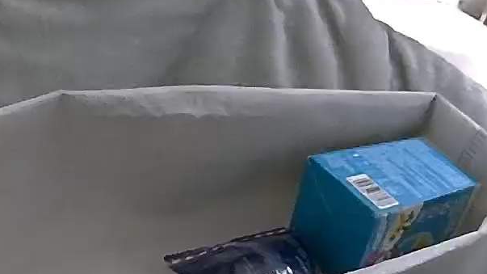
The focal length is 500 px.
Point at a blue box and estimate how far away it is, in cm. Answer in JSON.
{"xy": [369, 204], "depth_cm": 25.6}
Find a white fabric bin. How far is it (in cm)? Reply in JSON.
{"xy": [1, 244], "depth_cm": 22.0}
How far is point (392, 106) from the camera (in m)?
0.33
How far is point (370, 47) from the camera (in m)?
0.48
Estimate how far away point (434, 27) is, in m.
0.98
